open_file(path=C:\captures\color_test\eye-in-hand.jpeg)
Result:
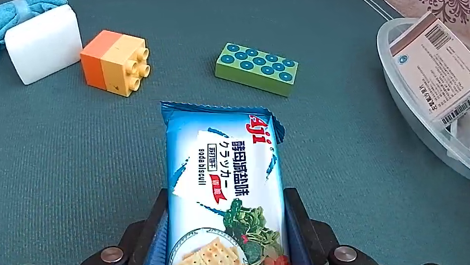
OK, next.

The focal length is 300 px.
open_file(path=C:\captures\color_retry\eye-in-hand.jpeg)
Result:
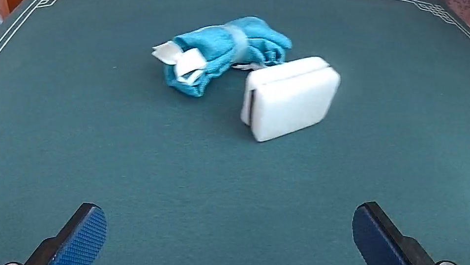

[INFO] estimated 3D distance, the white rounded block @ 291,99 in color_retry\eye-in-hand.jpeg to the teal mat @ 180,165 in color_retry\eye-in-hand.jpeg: 0.081 m.
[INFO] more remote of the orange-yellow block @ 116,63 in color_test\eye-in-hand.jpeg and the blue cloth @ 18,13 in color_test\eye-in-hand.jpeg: The blue cloth.
